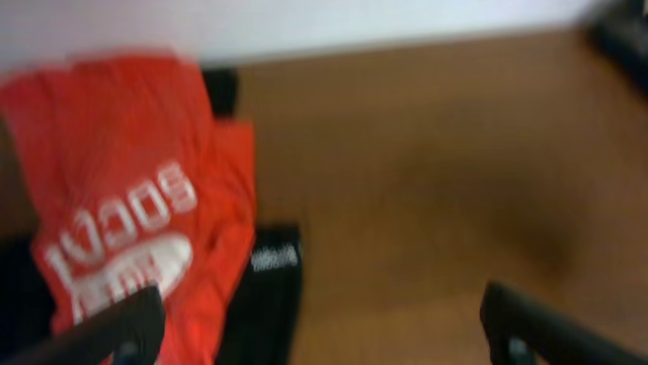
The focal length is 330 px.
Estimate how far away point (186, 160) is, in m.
0.40
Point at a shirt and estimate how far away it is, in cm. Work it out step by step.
Pixel: (111, 193)
Edge pixels: (37, 212), (255, 208)
Span in pixels = sqrt((255 - 37)**2 + (212 - 208)**2) = 218 px
Physical span ~ 25.4 cm
Depth = focal length * physical span / span in pixels = 330 * 25.4 / 218 = 38.4 cm
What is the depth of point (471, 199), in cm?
39.6
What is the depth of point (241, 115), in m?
0.47
